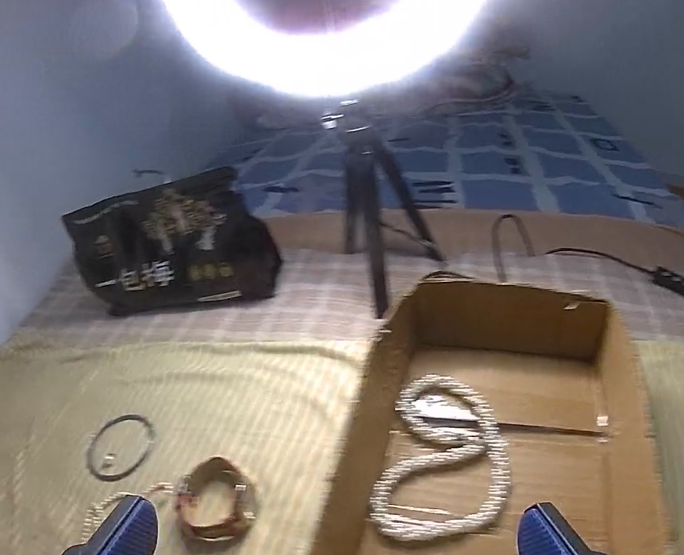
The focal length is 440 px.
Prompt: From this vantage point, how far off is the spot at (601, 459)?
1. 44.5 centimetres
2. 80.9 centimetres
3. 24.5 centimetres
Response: 3

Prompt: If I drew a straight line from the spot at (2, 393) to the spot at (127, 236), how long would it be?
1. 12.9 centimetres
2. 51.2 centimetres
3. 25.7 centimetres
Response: 3

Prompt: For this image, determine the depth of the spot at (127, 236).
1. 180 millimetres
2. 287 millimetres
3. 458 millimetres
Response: 3

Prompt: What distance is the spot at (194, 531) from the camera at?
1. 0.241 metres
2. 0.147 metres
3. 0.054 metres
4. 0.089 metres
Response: 1

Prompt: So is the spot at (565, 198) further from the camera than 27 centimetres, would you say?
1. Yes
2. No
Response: 1

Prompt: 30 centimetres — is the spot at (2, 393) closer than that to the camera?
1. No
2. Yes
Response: 1

